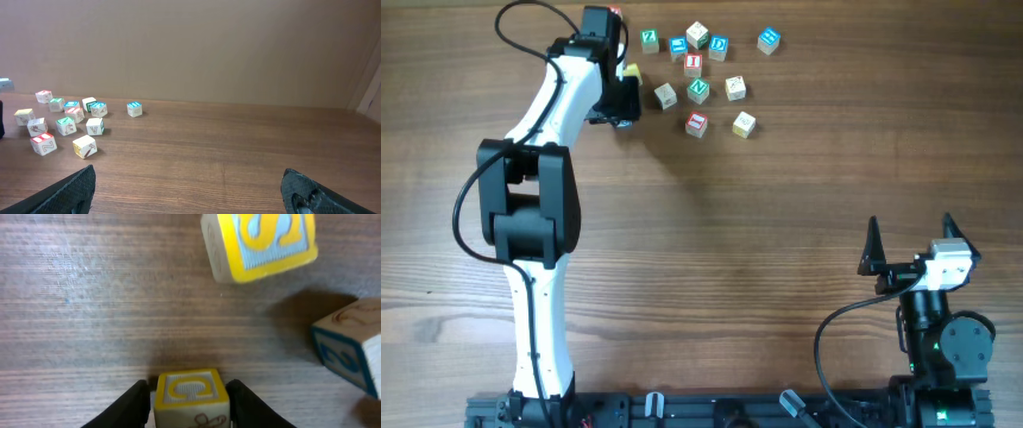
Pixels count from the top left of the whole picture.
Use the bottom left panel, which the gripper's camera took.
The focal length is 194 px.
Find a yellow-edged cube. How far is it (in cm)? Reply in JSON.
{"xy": [191, 389], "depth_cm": 8.3}
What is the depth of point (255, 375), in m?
0.105
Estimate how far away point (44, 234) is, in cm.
8.5
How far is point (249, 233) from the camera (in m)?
0.058
